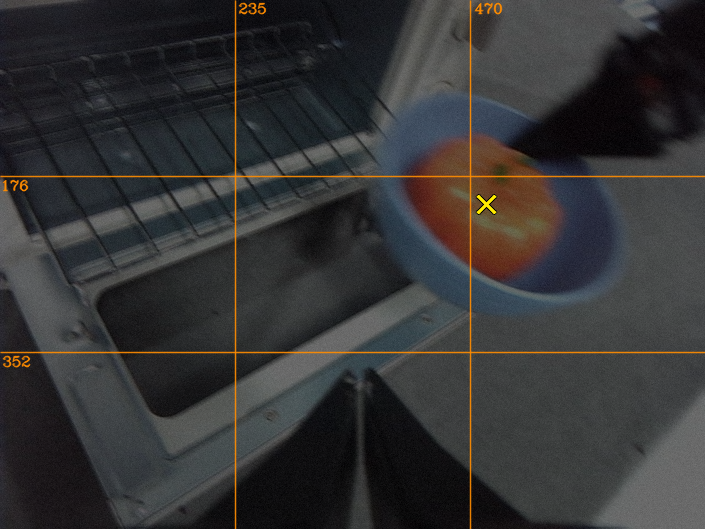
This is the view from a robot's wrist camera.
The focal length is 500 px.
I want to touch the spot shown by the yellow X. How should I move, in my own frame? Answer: The displacement from the fingertips to the spot shown by the yellow X in the end-effector frame is 6.3 centimeters to the right, 1.2 centimeters up and 13.2 centimeters forward.
